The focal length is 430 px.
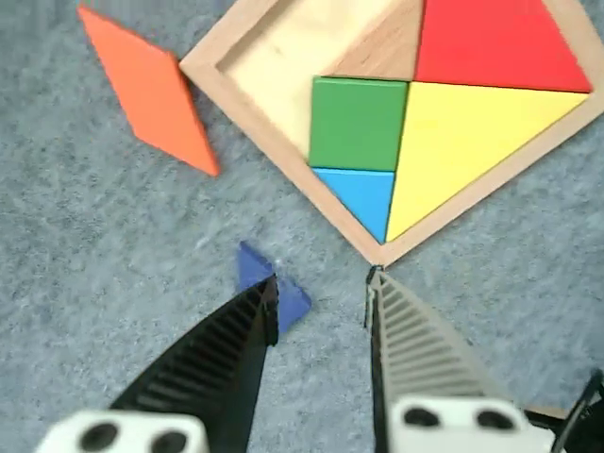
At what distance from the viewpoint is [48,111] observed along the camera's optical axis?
0.172 metres

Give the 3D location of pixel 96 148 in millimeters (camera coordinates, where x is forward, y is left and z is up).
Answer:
(179, 86, 33)

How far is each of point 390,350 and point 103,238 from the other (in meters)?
0.155

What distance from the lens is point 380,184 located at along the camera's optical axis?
6.94 inches

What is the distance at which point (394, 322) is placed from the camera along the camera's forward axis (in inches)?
3.99

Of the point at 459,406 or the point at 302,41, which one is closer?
the point at 459,406

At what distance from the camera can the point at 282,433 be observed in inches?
10.22

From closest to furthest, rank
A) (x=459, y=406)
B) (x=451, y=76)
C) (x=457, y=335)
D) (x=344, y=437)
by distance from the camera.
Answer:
(x=459, y=406) → (x=457, y=335) → (x=451, y=76) → (x=344, y=437)

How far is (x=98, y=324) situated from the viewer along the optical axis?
22.1 centimetres

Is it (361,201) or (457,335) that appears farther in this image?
(361,201)

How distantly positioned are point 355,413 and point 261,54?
0.202 metres

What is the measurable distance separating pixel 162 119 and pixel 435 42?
4.11 inches

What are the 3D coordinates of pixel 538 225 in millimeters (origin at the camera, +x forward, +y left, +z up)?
(195, -107, 1)

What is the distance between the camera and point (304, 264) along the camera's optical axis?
0.206 metres

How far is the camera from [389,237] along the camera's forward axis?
0.190m

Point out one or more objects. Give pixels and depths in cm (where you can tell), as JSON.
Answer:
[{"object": "orange parallelogram", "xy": [152, 90], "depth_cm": 15.9}, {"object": "tray floor", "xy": [278, 71], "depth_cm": 16.3}, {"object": "dark blue triangle", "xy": [282, 288]}, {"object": "wood-coloured triangle", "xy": [382, 52], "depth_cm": 15.2}]

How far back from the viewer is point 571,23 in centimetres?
14.9

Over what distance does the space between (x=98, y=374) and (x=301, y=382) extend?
0.112m
